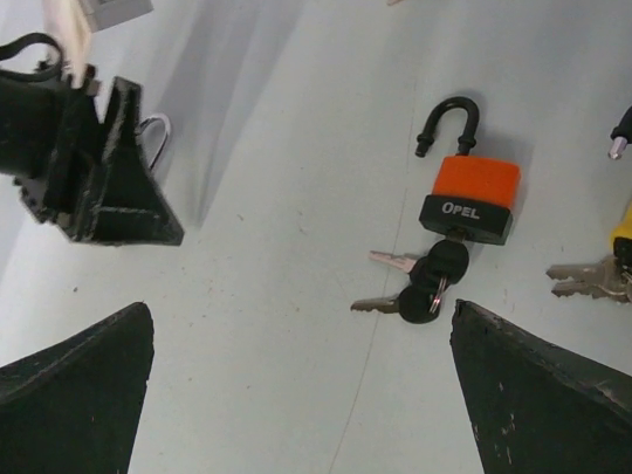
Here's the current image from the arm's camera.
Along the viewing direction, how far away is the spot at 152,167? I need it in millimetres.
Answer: Measured from the camera, the spot at 152,167 is 421 millimetres away.
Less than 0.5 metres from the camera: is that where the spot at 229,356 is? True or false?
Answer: True
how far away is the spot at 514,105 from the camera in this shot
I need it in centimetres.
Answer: The spot at 514,105 appears at a camera distance of 29.2 centimetres.
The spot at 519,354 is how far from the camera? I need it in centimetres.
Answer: From where the picture was taken, the spot at 519,354 is about 10.3 centimetres away.
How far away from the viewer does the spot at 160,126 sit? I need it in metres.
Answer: The spot at 160,126 lies at roughly 0.430 metres from the camera.
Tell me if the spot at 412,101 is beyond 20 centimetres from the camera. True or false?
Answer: True
